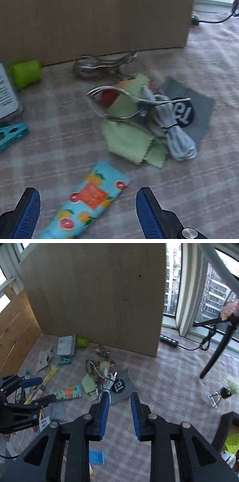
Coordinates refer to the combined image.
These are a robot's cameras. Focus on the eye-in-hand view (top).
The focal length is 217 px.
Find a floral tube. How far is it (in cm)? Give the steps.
Position in the image: (83, 206)
Opposite edges: (68, 200), (93, 220)
Size in pixels = sqrt((93 - 68)^2 + (220 - 200)^2) = 32 px
Real size ≈ 3.0 cm
Depth = focal length * real size / size in pixels = 217 * 3.0 / 32 = 20.3 cm
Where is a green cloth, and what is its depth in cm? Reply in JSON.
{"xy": [129, 129], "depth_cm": 22.1}
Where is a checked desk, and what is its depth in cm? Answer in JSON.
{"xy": [233, 150], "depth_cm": 22.0}
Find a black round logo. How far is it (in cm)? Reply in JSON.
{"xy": [189, 111], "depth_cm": 23.5}
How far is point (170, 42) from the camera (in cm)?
27.8
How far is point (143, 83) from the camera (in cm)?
22.6
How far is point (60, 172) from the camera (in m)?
0.218
